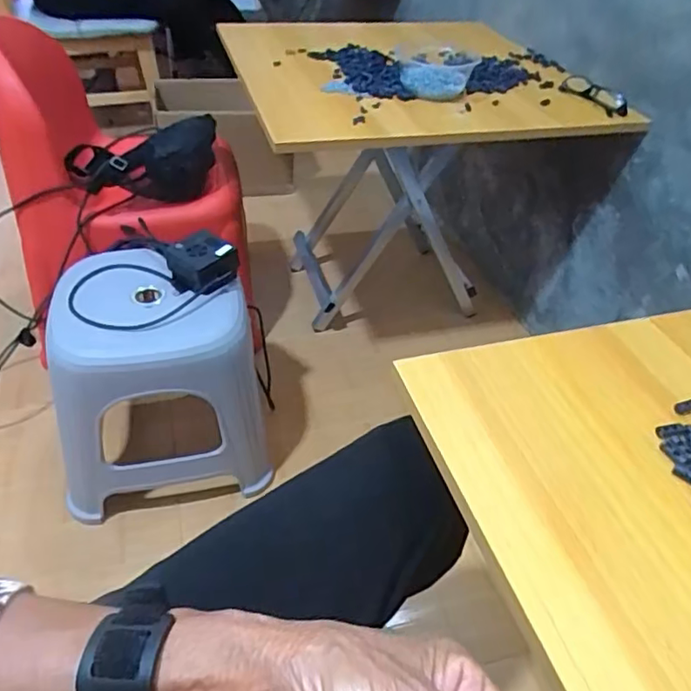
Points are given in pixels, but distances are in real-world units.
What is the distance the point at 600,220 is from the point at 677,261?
6.24 inches

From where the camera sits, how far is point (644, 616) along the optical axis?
0.32 meters

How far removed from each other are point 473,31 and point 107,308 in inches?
38.00

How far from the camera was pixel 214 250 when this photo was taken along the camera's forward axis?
0.80m

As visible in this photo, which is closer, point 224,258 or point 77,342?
point 77,342

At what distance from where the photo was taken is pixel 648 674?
297 mm

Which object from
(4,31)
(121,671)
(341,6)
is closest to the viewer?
(121,671)

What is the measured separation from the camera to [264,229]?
156.2cm

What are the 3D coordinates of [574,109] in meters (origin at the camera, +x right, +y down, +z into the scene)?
(0.377, -0.390, 0.935)

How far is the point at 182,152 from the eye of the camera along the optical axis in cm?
94.9

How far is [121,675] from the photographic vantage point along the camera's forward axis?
0.25 metres

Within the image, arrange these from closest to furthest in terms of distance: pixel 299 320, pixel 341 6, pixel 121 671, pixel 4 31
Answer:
pixel 121 671
pixel 4 31
pixel 299 320
pixel 341 6

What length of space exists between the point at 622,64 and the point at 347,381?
767 millimetres

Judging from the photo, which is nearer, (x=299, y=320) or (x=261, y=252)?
(x=299, y=320)

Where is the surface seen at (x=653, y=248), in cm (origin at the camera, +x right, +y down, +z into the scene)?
(53.2, -16.9, 99.5)

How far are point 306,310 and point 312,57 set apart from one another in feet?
1.69

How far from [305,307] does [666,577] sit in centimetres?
102.1

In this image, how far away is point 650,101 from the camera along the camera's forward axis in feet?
3.18

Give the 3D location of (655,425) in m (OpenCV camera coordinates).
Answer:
(0.220, 0.056, 0.415)

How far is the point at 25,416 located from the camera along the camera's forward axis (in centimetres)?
100.4

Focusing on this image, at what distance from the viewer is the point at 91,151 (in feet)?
3.35

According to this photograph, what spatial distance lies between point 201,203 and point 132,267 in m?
0.20

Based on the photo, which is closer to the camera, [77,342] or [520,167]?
[77,342]
